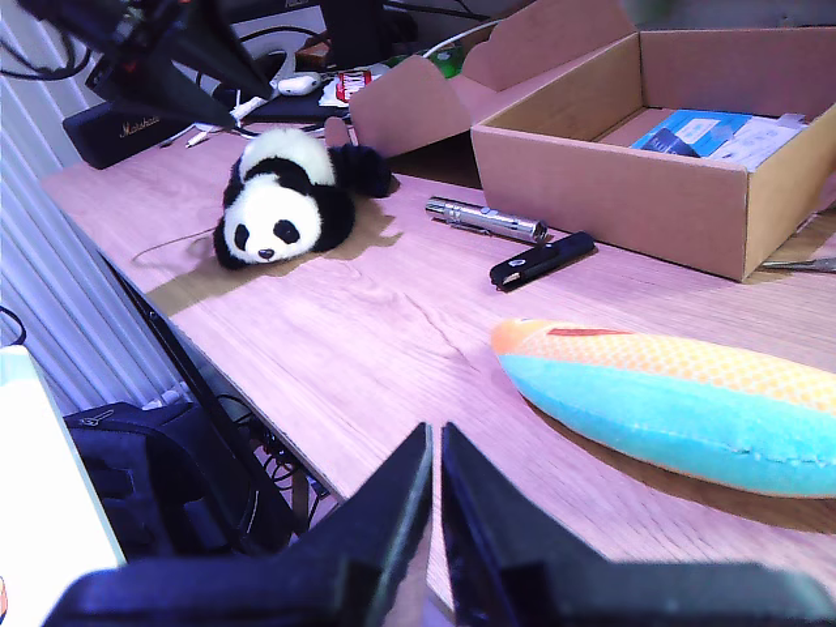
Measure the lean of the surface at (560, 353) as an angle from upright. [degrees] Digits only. 55
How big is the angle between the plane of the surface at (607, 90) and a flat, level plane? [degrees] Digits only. 89
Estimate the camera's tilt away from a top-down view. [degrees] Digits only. 55
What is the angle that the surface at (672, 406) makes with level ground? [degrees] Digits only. 40
